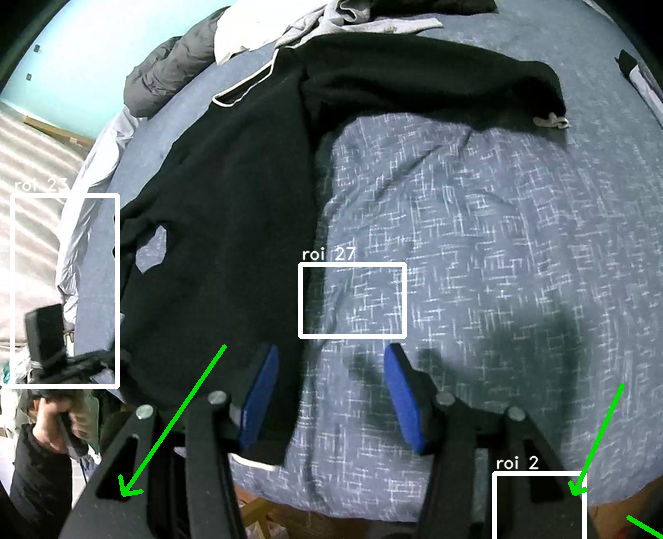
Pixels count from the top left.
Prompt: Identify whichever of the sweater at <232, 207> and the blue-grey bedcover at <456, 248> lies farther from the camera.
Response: The sweater.

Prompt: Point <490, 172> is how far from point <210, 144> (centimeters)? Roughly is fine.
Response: 38 centimetres.

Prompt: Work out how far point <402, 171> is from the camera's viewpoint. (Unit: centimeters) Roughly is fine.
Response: 20 centimetres.

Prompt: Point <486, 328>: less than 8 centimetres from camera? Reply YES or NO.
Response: NO.

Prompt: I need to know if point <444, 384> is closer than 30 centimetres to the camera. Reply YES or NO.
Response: YES.

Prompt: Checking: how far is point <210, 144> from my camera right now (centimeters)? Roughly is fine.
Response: 32 centimetres.

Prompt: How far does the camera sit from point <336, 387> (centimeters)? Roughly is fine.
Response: 17 centimetres.

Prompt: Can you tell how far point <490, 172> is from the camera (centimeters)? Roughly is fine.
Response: 16 centimetres.

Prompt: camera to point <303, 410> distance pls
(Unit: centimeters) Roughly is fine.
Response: 17 centimetres.

